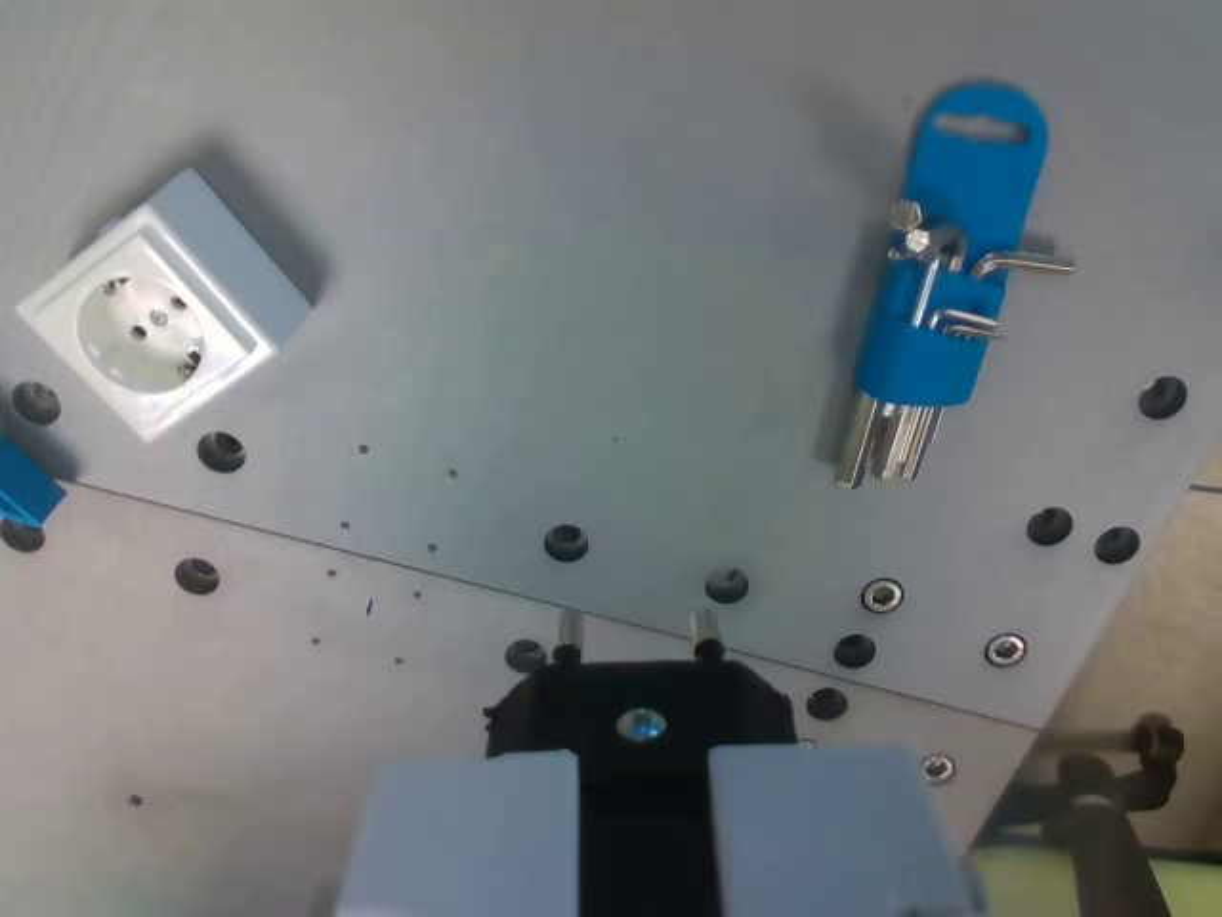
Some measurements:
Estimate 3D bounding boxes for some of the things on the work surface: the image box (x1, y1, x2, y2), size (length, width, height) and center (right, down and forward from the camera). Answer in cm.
1. white power socket: [17, 170, 311, 441], [6.1, 5.9, 5.0], [-14.8, -5.3, 40.1] cm
2. blue hex key set: [836, 84, 1075, 487], [14.0, 6.9, 4.9], [12.2, -5.0, 40.3] cm

